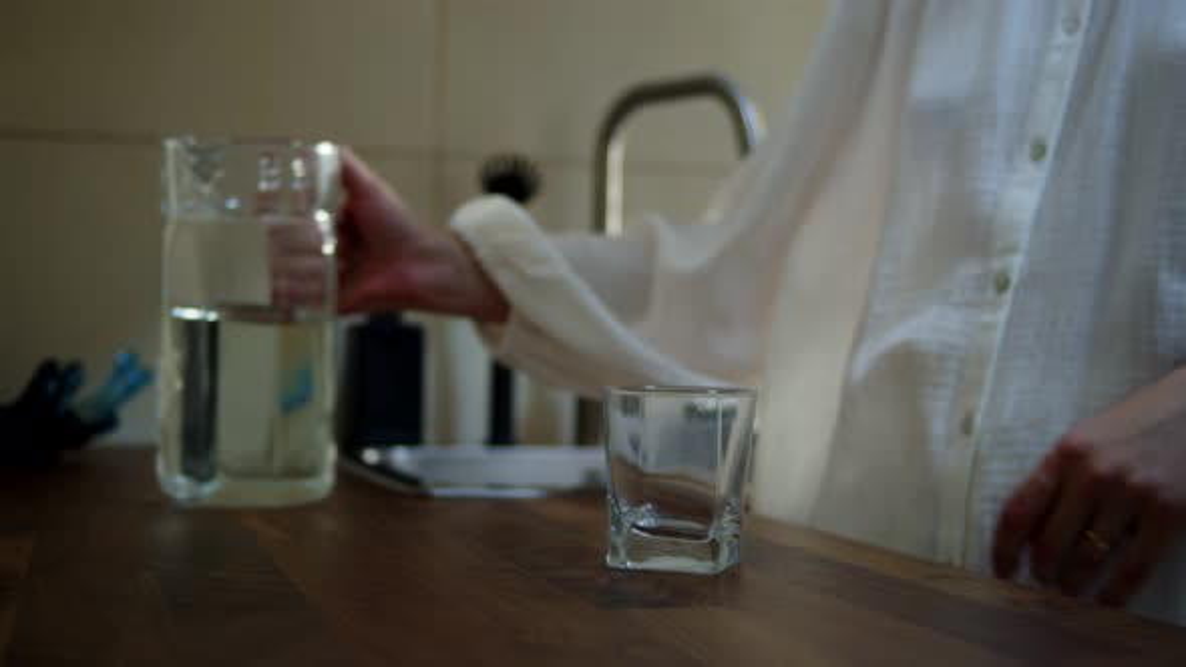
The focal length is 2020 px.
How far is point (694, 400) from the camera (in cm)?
91.1
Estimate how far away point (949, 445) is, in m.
1.167
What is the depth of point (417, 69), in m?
1.601
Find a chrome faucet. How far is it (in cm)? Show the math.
Location: (618, 167)
Edges: (577, 440), (686, 79)
Span in the image = √((686 - 577)² + (440 - 79)²) = 377 px
Physical span ≈ 30.0 cm
Distance = focal length · physical span / span in the image = 2020 · 30.0 / 377 = 160.7 cm
